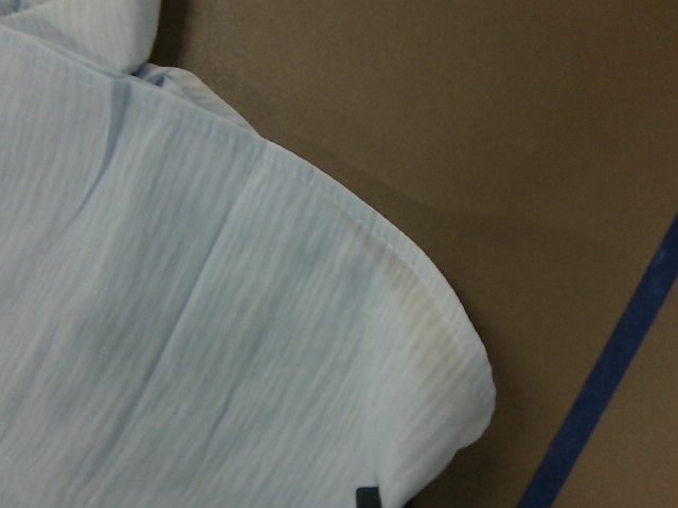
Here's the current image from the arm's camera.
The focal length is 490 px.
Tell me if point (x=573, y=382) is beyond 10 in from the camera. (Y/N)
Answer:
N
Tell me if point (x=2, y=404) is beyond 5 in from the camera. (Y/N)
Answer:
Y
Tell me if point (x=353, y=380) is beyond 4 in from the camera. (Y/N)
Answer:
Y
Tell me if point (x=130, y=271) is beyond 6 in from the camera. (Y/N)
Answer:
Y
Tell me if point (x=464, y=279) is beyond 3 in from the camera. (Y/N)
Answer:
Y
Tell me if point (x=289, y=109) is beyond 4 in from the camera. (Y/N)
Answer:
Y
